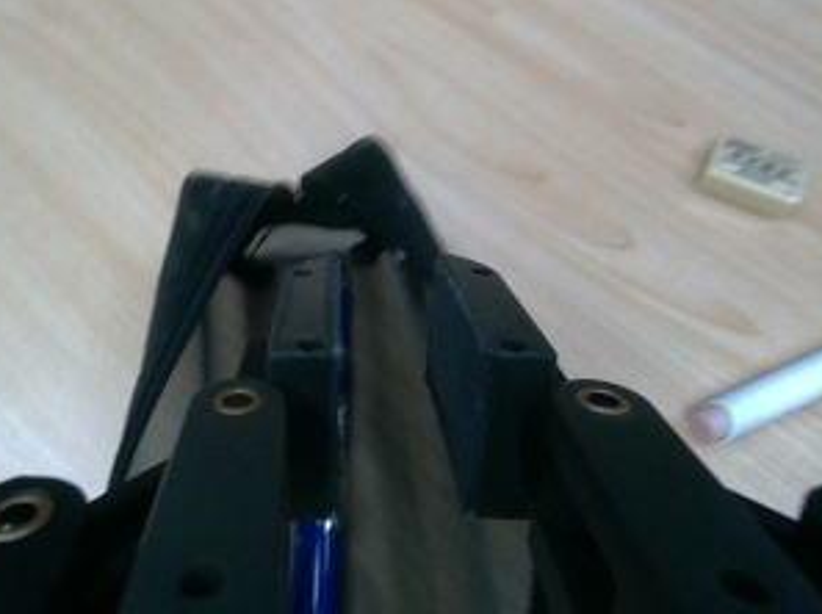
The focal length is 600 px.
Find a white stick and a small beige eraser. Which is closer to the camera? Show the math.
White stick: pixel (804, 377), depth ≈ 19.2 cm
Small beige eraser: pixel (754, 172), depth ≈ 22.5 cm
Compare the depths: 19.2 < 22.5
Answer: white stick
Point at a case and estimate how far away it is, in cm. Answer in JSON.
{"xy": [203, 242], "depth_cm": 16.1}
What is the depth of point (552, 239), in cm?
23.1
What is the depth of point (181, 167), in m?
0.254
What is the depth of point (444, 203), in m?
0.240
